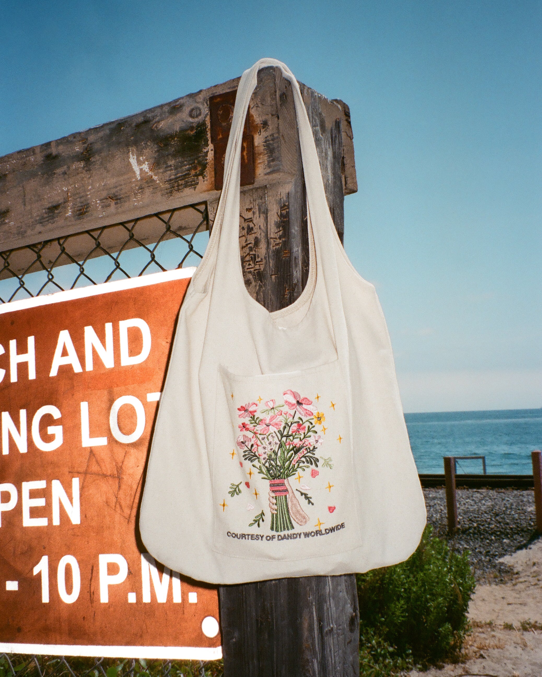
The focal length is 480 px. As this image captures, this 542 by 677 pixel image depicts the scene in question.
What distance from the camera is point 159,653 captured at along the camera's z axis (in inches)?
39.5

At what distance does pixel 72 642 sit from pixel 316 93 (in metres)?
1.35

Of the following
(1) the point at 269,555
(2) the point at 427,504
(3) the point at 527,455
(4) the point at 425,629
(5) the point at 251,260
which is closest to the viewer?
(1) the point at 269,555

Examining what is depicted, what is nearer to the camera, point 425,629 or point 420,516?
point 420,516

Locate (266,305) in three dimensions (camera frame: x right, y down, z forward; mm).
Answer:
(-10, -67, 966)

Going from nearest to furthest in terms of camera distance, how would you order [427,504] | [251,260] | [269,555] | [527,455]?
1. [269,555]
2. [251,260]
3. [427,504]
4. [527,455]

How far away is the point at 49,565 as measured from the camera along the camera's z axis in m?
1.12

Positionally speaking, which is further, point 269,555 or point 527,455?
point 527,455

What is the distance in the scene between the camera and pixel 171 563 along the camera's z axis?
0.84 meters

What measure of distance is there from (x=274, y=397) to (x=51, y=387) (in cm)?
64

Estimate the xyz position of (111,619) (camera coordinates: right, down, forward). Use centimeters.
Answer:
(-35, 62, 105)

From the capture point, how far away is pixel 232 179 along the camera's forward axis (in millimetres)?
911

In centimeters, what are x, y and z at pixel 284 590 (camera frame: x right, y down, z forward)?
(3, 48, 90)

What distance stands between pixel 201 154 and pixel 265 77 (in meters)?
0.20

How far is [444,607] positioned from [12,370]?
505cm

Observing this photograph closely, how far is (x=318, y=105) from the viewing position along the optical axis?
1.04 metres

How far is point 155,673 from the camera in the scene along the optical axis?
3.29 metres

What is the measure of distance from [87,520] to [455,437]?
8047cm

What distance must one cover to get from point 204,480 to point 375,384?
36 centimetres

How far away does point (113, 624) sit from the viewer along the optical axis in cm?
105

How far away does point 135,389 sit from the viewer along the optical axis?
1072 millimetres

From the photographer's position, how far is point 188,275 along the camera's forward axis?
1.06m
